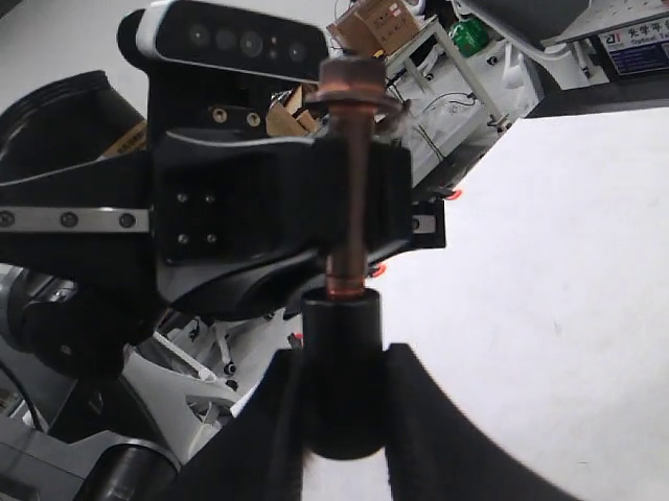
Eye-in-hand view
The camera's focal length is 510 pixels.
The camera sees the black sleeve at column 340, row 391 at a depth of 102 mm.
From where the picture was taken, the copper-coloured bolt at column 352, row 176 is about 103 mm away.
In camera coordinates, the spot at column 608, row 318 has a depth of 390 mm.
